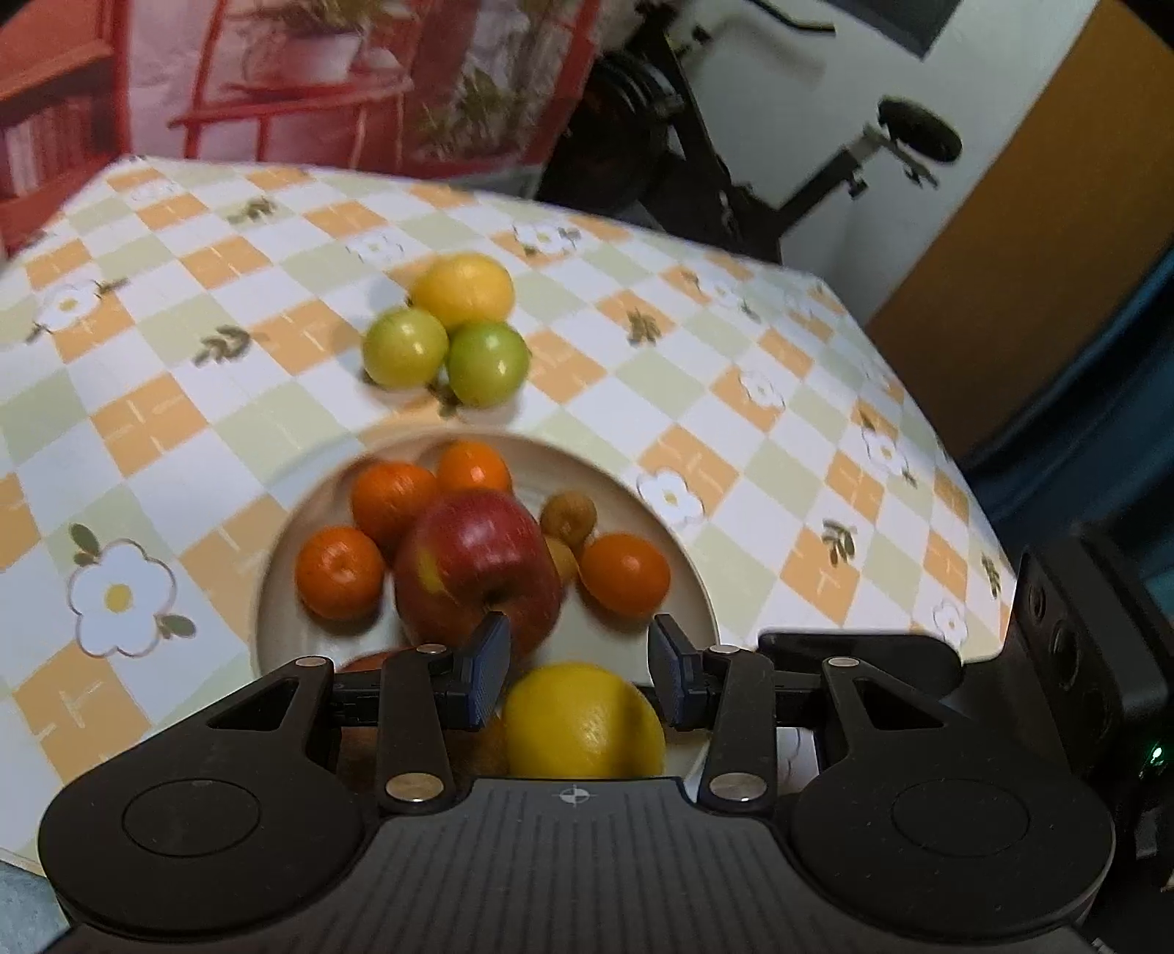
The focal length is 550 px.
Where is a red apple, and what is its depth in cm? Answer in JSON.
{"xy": [475, 555], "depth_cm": 17.4}
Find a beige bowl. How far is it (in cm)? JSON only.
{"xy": [287, 630], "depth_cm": 18.8}
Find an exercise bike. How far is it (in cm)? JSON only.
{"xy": [613, 157], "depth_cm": 121.9}
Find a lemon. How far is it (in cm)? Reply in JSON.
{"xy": [467, 286], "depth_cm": 29.3}
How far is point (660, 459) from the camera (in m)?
0.334
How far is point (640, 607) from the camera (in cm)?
24.1
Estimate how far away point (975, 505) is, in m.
0.465
